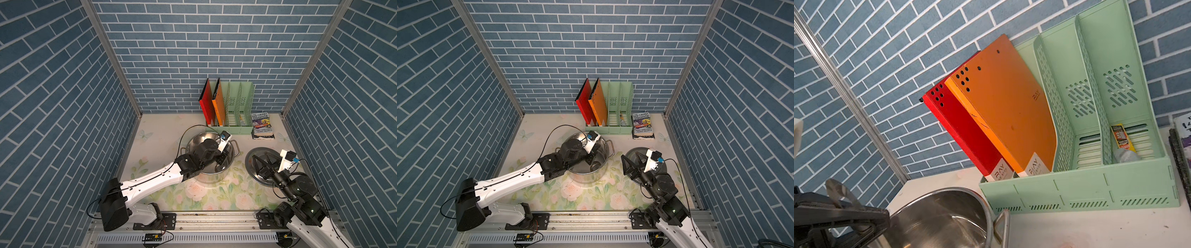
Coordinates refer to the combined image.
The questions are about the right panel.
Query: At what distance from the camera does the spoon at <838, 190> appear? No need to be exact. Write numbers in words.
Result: eight inches
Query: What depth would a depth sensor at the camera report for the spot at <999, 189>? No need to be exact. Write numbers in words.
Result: twenty-one inches
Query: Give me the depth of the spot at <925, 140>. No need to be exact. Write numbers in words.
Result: thirty-five inches
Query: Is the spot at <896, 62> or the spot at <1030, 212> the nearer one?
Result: the spot at <1030, 212>
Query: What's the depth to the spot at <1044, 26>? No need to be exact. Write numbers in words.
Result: twenty-four inches
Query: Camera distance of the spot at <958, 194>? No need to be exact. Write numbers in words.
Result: sixteen inches
